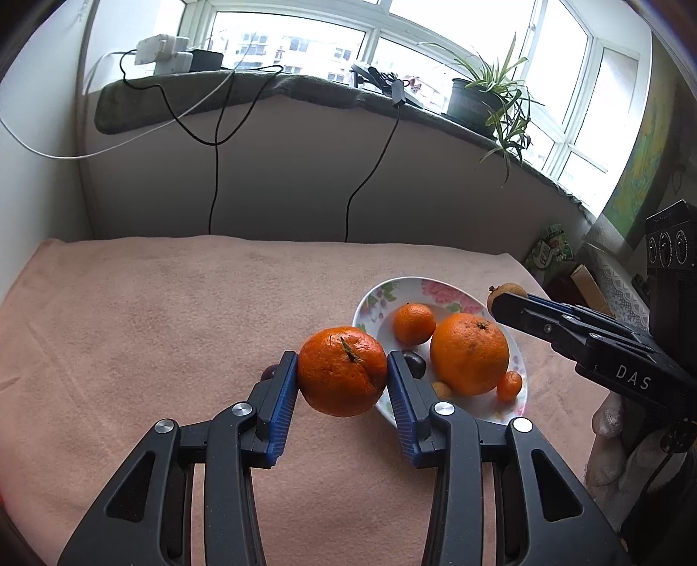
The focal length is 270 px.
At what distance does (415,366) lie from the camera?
197mm

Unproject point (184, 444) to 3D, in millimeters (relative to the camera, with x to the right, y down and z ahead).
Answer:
(-49, 48, 62)

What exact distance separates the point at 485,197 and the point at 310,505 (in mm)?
638

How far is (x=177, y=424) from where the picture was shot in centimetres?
6.6

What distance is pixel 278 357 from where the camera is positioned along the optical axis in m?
0.200

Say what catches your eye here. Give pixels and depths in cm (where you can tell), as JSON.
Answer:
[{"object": "kumquat", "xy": [510, 385], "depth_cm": 18.4}, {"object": "pink cloth", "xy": [153, 327], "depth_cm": 18.4}, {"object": "small mandarin", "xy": [414, 322], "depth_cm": 22.0}, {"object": "flowered plate", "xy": [436, 290], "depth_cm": 27.2}, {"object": "dark cherry", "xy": [414, 364]}, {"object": "potted plant", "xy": [475, 105], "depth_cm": 42.0}]

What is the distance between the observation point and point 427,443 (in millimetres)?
68

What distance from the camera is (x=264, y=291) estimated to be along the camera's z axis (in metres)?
0.247

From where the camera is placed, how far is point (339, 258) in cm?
31.5

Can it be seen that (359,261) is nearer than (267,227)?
Yes

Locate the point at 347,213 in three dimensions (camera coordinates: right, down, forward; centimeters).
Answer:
(0.8, -13.4, 46.1)

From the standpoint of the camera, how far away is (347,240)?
0.506 metres

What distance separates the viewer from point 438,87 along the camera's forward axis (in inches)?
37.34

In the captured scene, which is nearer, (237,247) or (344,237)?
(237,247)

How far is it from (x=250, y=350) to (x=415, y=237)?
1.467 feet

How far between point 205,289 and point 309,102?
29.8 cm

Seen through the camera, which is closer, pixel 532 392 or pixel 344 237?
pixel 532 392

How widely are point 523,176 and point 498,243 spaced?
8.29 inches
